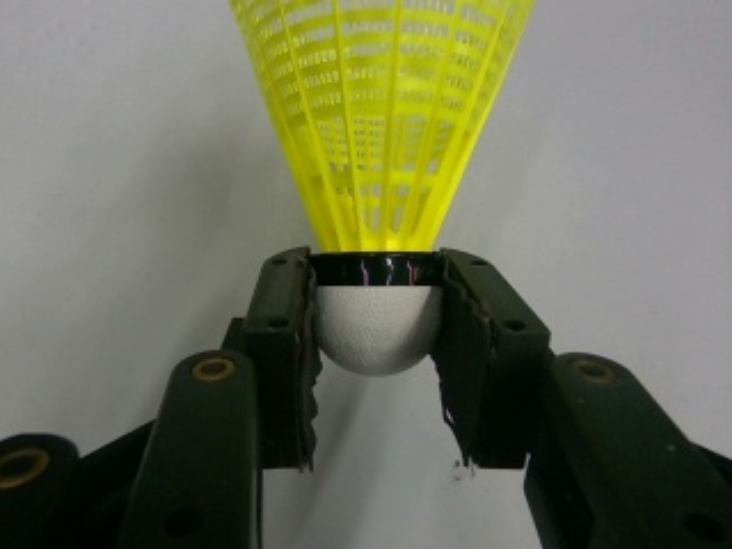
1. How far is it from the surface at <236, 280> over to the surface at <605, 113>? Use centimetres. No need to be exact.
13 centimetres
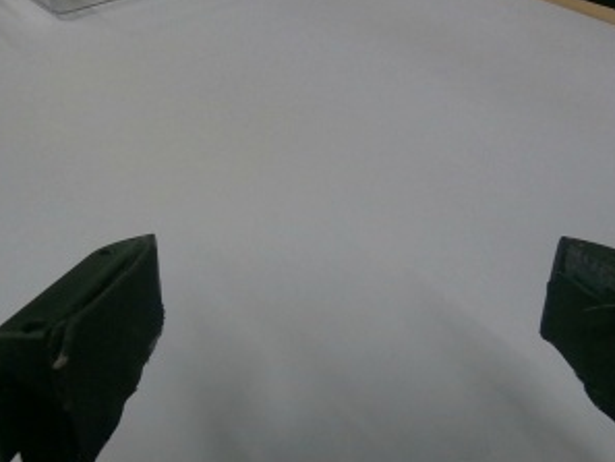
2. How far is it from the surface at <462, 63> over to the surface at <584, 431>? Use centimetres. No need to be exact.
24 centimetres
